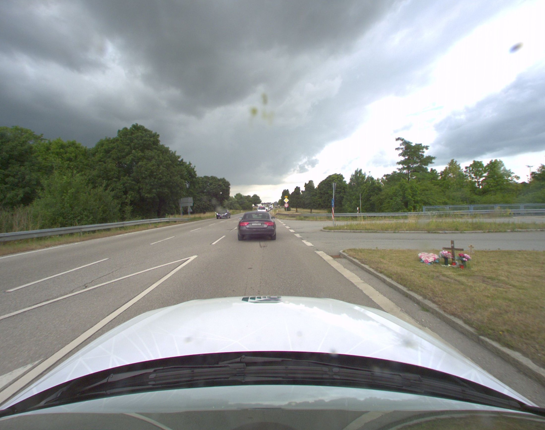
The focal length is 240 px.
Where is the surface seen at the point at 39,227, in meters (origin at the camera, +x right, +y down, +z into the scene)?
(-12.19, 0.64, 11.90)

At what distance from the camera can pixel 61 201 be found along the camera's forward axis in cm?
1401

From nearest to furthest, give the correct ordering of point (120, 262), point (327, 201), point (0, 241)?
point (120, 262) < point (0, 241) < point (327, 201)

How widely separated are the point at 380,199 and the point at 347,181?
73.2 feet

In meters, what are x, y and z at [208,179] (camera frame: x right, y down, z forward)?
(-16.98, -9.07, 61.39)

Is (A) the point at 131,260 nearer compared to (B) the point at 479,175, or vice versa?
(A) the point at 131,260

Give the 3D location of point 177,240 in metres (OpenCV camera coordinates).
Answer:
(-4.62, 1.24, 11.45)

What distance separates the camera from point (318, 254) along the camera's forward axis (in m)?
7.79

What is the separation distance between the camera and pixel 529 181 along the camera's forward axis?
4068 centimetres

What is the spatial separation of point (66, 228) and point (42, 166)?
25.7 meters

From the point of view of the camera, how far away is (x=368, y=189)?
39.6 meters

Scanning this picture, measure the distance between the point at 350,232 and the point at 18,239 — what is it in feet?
52.0

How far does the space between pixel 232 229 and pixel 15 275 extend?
13.0m

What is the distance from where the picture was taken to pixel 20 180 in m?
19.9

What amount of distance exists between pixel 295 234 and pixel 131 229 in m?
12.2

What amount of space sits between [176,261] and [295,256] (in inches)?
141

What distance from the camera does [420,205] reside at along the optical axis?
87.5 feet

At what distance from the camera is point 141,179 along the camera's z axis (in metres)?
25.8

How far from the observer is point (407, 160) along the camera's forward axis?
103 feet

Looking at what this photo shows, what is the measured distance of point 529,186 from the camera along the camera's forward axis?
43.2 m

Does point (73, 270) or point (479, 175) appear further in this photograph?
point (479, 175)

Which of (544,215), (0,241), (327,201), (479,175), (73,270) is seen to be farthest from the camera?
(327,201)

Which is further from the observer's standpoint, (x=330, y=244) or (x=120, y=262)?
(x=330, y=244)
